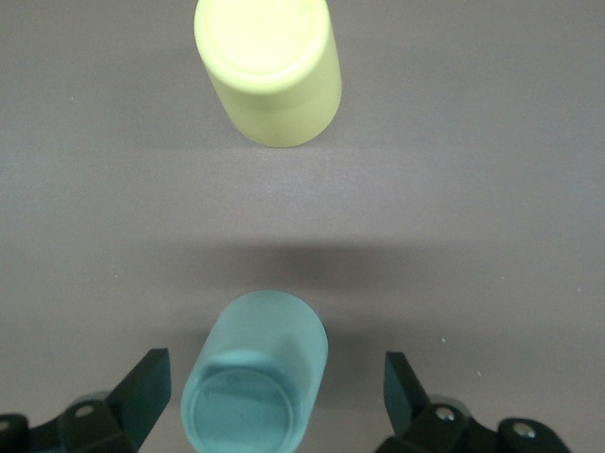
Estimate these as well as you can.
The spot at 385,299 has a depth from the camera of 235 mm.
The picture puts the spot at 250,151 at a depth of 235 mm.
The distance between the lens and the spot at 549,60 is 225 mm.
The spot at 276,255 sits 237 mm from the camera.
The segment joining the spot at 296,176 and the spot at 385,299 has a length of 97 mm.
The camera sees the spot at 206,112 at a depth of 234 mm.
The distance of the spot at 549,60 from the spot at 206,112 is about 217 mm.
